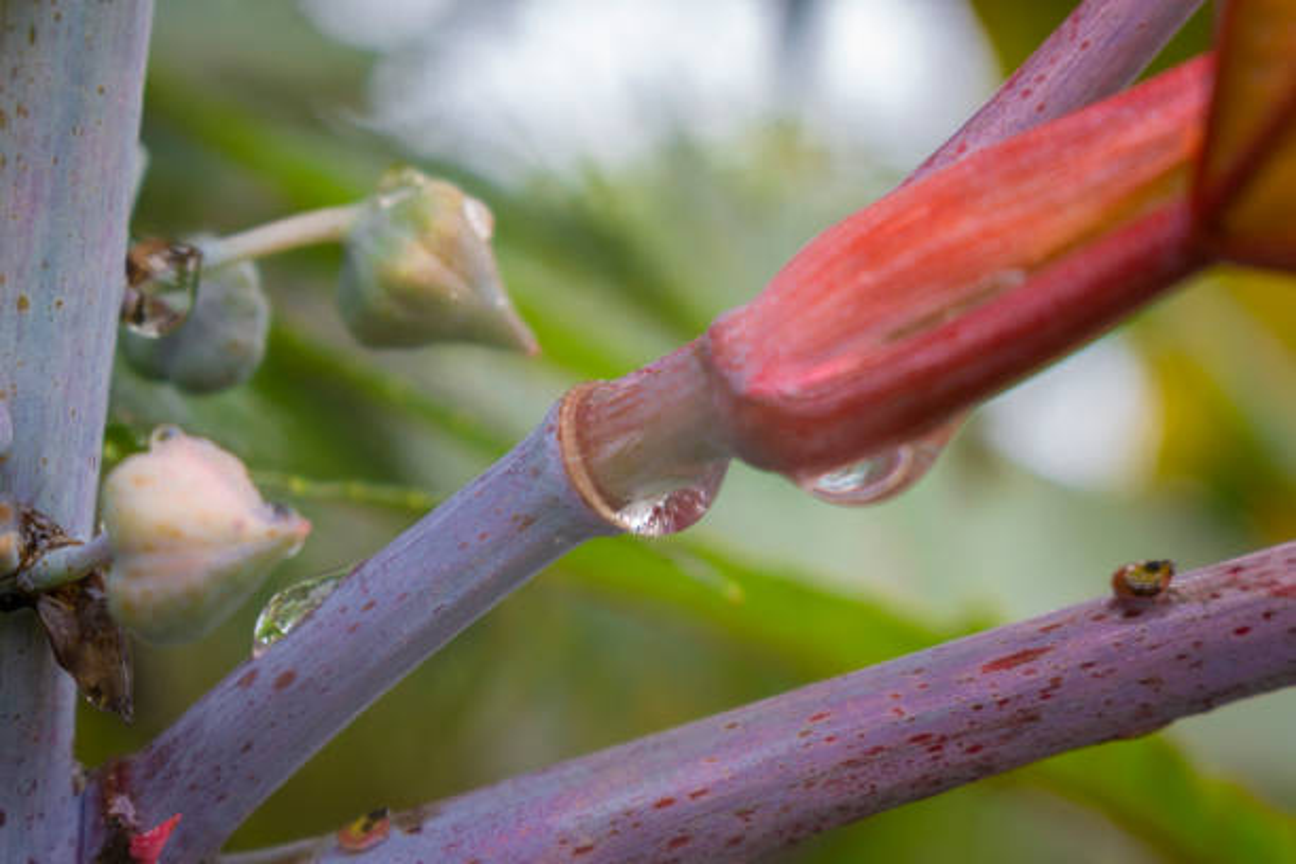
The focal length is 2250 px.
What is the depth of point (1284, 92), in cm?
6.5
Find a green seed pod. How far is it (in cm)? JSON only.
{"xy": [189, 536], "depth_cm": 7.9}
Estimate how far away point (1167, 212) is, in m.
0.066
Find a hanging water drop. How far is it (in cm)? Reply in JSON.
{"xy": [882, 471], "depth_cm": 7.6}
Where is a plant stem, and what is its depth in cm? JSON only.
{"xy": [282, 236], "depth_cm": 9.9}
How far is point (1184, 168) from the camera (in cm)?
6.7
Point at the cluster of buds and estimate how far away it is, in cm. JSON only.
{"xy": [375, 291], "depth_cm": 10.0}
